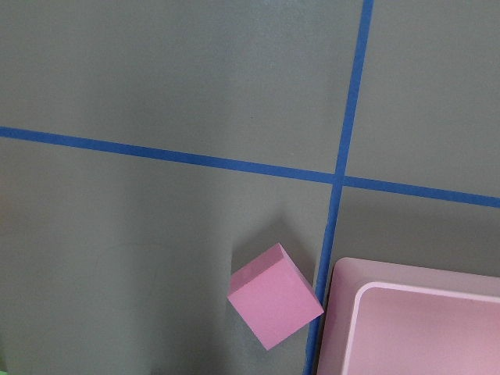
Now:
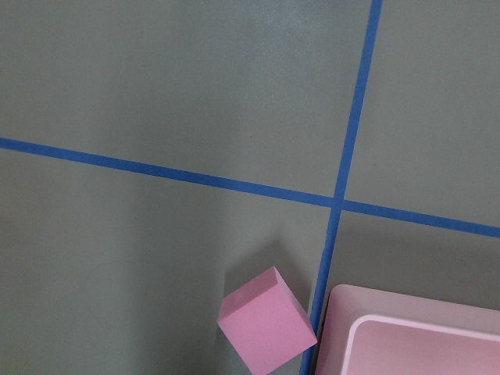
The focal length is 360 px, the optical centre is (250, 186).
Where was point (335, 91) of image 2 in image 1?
[333, 69]
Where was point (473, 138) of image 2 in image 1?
[469, 111]
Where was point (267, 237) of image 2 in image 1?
[271, 214]
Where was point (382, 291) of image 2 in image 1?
[384, 262]
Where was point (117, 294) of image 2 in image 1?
[127, 275]
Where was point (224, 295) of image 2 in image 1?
[231, 273]
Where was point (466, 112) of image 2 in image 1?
[462, 85]
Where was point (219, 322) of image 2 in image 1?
[229, 296]
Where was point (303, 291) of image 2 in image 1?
[308, 265]
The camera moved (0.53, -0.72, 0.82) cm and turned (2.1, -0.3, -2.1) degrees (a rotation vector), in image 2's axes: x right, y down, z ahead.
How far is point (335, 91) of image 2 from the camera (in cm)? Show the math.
Match in image 1: (333, 69)
Lens distortion: small
Without the rotation = (333, 69) rotated by (-2.1, 0.3, 2.1) degrees = (338, 86)
Shift in y = 86 - 91 = -5 px, too small to triangulate
Depth by eye ≈ 34.7 cm
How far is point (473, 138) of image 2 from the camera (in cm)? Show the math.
Match in image 1: (469, 111)
Lens distortion: small
Without the rotation = (469, 111) rotated by (-2.1, 0.3, 2.1) degrees = (473, 133)
Shift in y = 133 - 138 = -5 px, too small to triangulate
Depth by eye ≈ 34.8 cm
